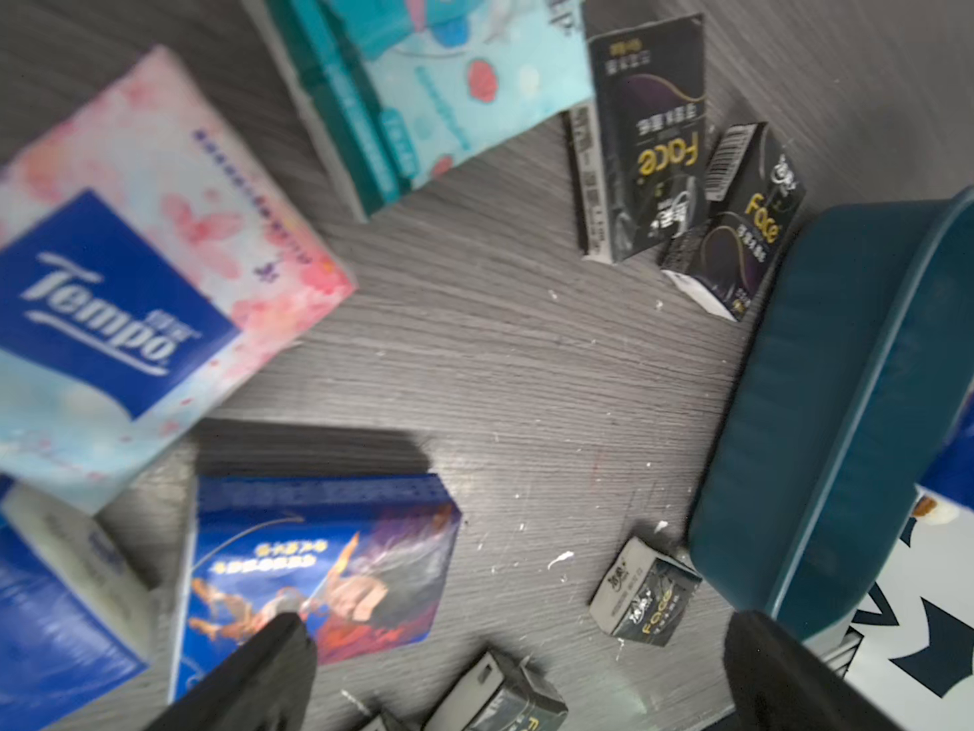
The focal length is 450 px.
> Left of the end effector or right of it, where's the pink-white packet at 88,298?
Left
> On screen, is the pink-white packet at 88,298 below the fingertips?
No
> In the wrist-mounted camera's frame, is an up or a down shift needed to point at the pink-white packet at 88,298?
Up
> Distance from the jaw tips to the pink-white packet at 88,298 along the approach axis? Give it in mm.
About 17 mm
